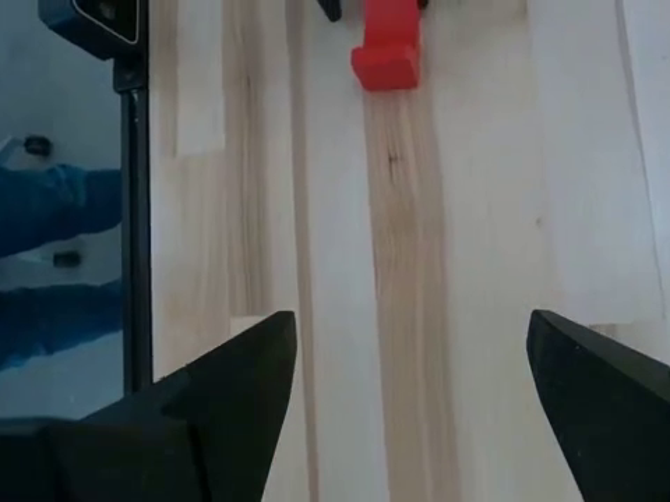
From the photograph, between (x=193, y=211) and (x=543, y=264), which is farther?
(x=193, y=211)

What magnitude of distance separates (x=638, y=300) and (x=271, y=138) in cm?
20.9

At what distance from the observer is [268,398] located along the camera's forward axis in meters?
0.09

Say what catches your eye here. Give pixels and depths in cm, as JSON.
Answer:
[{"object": "arch", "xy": [388, 49], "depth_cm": 21.8}]

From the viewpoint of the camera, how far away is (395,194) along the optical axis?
238 millimetres

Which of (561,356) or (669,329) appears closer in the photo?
(561,356)

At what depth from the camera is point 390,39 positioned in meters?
0.23

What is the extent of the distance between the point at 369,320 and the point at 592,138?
0.465 ft

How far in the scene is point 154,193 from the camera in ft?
0.96

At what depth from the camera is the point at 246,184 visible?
0.886 ft

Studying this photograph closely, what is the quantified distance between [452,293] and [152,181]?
198mm

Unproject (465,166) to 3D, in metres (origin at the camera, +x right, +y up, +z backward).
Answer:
(0.067, 0.043, -0.227)

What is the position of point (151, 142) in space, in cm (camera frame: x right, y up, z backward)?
(-11.6, 6.9, -29.7)

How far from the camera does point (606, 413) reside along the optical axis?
71mm

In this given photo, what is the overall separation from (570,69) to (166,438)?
237 mm

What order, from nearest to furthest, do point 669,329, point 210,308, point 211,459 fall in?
point 211,459
point 669,329
point 210,308

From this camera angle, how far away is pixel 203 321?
27.1cm

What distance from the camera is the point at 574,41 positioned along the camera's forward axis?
8.42 inches
